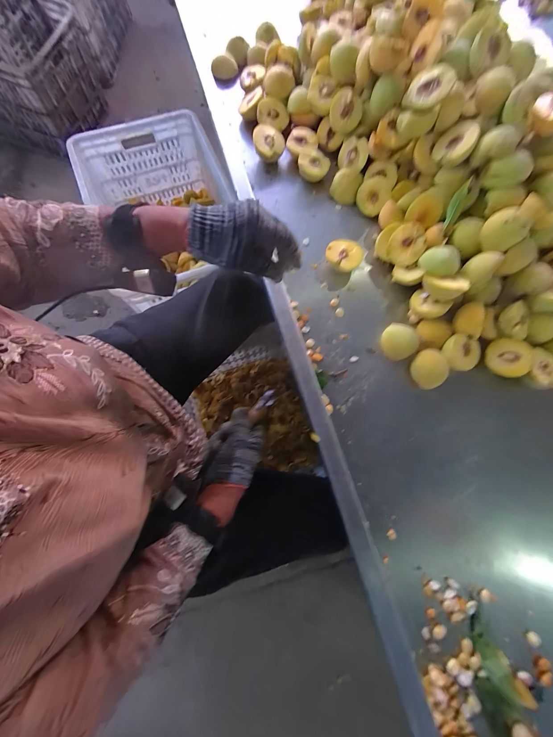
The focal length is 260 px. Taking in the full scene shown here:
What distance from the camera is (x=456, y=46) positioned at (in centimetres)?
43.9

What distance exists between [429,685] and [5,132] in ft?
6.16

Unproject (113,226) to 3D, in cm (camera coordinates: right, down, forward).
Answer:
(-18.1, -15.8, 28.7)

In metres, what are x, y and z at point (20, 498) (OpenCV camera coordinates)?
(-0.166, 0.084, 0.167)

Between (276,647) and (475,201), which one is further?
(276,647)

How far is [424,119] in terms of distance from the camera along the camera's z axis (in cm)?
43.5

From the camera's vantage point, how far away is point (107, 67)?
1.12m

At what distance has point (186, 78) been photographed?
122.2cm

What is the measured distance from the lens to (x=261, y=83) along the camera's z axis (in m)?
0.55

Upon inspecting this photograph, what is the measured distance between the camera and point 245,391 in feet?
2.37

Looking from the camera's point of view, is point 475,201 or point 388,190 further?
point 388,190

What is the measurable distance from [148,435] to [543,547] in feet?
2.04

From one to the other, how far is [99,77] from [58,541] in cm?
170.2

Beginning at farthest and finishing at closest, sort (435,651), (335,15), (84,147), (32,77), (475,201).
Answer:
(32,77) → (84,147) → (335,15) → (475,201) → (435,651)

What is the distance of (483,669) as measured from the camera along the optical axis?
331mm

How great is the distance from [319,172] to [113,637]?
0.75 metres

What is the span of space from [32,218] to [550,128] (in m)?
0.72

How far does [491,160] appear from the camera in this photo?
0.41 metres

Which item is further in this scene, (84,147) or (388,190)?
(84,147)

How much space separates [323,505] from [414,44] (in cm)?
79.6

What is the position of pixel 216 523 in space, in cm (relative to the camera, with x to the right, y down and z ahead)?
(-7.8, 20.0, 33.3)

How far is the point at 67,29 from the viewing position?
33.87 inches

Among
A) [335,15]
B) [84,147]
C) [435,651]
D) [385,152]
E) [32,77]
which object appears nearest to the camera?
[435,651]
